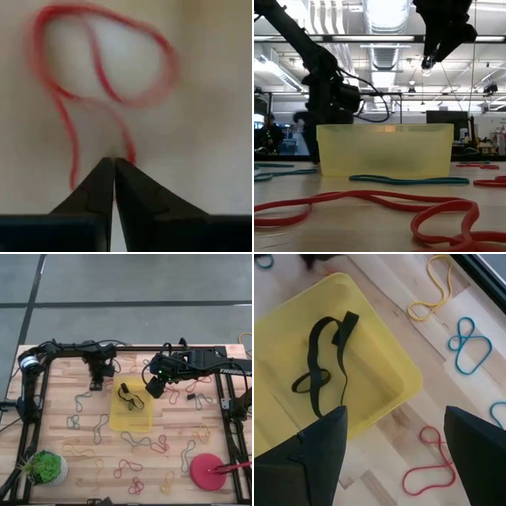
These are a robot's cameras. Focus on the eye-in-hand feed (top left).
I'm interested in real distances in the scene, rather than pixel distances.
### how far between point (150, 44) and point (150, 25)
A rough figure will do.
That's roughly 8 mm.

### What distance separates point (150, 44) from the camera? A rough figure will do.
Close to 104 mm.

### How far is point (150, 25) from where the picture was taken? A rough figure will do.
It's about 101 mm away.

